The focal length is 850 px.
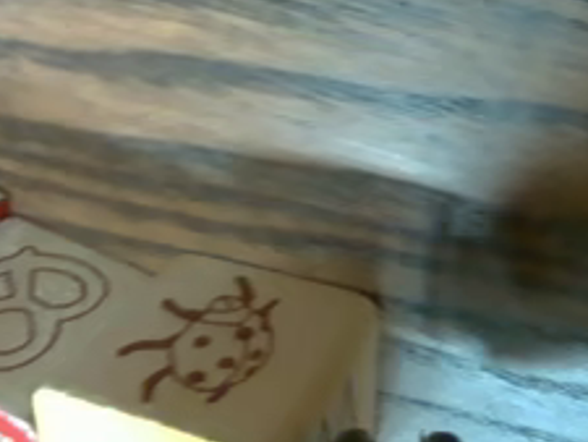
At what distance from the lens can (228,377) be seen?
0.10m

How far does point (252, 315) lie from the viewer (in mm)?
107

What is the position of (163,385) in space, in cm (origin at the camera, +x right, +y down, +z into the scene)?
(-1.4, 1.8, 9.7)

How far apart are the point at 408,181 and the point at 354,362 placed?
2.3 cm

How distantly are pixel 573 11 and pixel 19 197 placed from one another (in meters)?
0.08

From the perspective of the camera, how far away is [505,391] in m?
0.11

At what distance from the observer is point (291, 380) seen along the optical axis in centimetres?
9.9

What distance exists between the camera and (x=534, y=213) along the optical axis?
0.310 ft

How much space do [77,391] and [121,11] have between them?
1.78 inches

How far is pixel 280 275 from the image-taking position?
0.373 feet

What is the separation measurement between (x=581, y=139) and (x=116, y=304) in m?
0.07

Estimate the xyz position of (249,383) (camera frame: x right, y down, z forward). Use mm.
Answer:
(-5, 18, 98)

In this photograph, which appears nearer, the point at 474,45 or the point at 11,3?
the point at 474,45

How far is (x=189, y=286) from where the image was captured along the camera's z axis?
11.3 cm

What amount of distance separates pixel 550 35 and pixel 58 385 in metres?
0.07

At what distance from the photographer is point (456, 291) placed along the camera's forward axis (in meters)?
0.10

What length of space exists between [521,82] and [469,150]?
0.01 meters

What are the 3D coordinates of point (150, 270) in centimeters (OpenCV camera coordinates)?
(-2.0, 0.7, 12.4)

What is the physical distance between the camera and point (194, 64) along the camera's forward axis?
105mm

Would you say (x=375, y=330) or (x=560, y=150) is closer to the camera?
(x=560, y=150)
